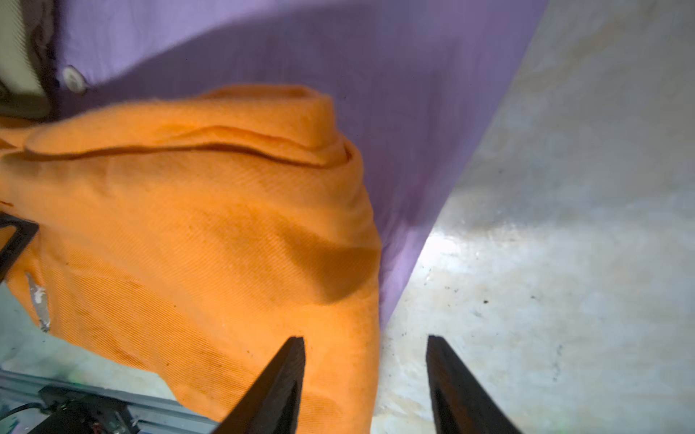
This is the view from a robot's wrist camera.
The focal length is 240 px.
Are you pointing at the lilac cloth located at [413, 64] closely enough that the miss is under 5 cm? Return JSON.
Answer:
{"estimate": false}
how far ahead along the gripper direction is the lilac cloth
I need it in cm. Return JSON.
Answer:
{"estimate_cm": 6.1}
